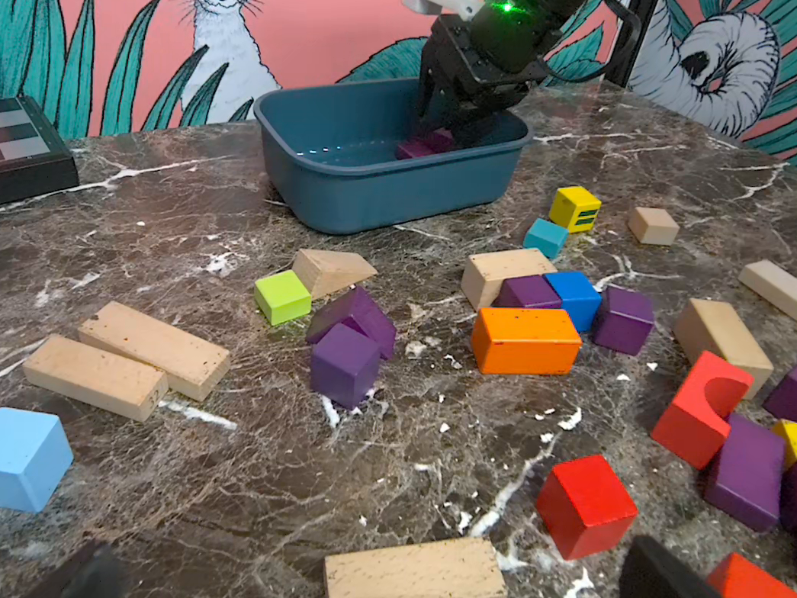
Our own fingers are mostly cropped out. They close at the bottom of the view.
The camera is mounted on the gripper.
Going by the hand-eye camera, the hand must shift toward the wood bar down.
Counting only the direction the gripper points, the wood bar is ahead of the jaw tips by 0.073 metres.
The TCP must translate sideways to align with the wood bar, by 0.019 metres right.
